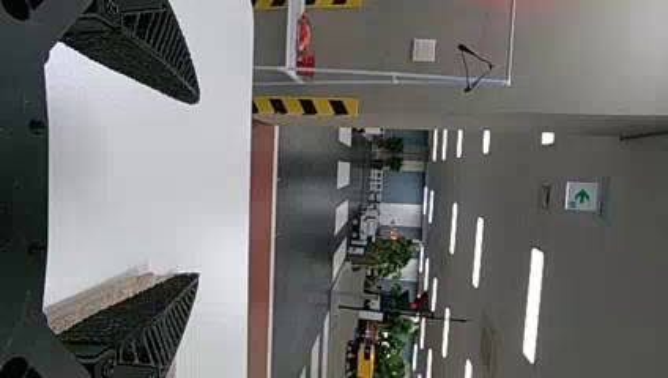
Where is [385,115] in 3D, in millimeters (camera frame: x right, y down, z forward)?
(319, -451, 2140)

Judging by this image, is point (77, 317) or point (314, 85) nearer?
point (77, 317)

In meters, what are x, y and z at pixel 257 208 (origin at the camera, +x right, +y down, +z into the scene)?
(-0.619, 0.171, 2.763)

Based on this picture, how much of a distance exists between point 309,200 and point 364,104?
2618 millimetres

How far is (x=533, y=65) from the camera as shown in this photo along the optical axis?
1.847 meters

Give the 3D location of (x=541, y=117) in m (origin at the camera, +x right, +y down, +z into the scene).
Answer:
(1.188, -0.404, 1.944)

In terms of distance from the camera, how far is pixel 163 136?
30.7cm

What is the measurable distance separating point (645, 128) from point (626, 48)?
2.038ft

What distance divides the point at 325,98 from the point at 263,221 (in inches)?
51.41

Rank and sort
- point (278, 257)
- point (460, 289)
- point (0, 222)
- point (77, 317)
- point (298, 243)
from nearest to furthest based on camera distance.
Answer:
point (0, 222)
point (77, 317)
point (278, 257)
point (298, 243)
point (460, 289)

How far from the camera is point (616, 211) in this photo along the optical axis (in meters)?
2.543

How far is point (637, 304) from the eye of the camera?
7.525 feet

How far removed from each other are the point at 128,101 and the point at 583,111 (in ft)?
7.162

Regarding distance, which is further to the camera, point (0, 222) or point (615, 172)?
point (615, 172)

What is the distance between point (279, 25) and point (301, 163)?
213.5 centimetres

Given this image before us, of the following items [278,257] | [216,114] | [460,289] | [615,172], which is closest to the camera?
[216,114]

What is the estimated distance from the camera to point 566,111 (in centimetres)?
182.6

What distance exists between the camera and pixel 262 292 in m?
2.956

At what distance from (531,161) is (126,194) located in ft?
15.299

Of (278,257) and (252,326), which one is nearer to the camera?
(252,326)

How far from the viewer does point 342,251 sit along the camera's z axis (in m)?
8.034

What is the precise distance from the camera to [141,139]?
0.281 meters

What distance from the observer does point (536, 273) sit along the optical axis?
3765 mm
